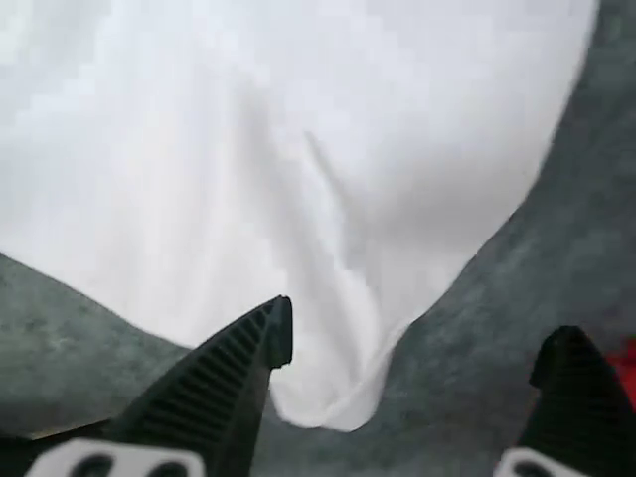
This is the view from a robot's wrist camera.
> Which object has the greater depth, point (x=195, y=134) or point (x=551, y=408)?
point (x=195, y=134)
> What's the camera depth reading for point (x=580, y=234)? (in millimeters)
~163mm
> Depth-wise, which is further back, point (x=395, y=266) or point (x=187, y=29)?
point (x=395, y=266)
